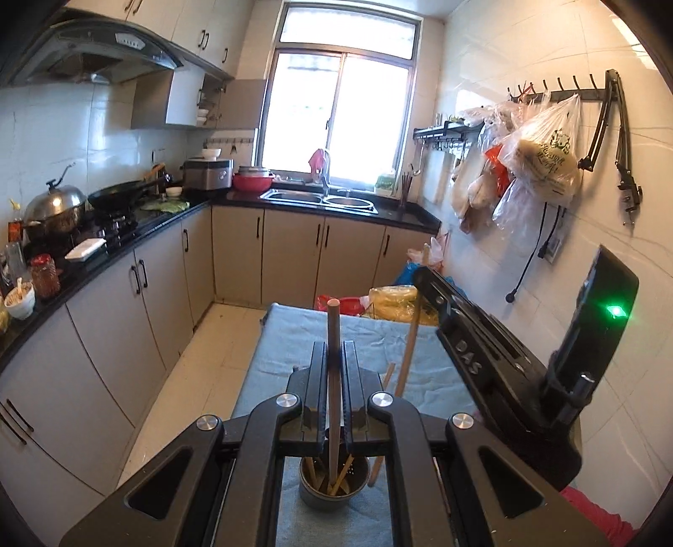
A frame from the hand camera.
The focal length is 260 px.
What is the depth value of pixel 499,222 (cm)? Leave out the unit.

73.1

What's the camera's distance to pixel 512,384 (cm)? Leave out the unit.

8.3

Using depth, how far is pixel 123,280 from pixel 207,83 (cm)? Leave out the unit.

168.6

